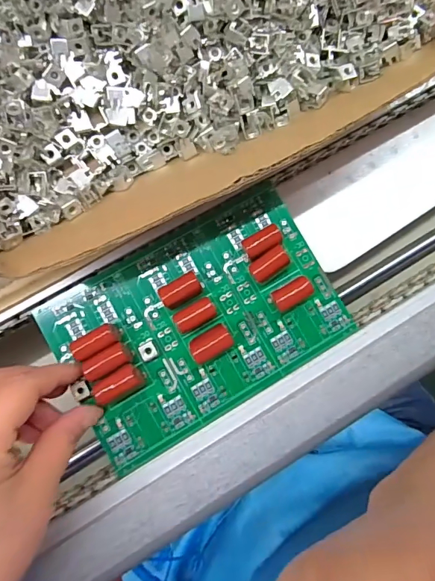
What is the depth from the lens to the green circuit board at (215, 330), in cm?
27.4
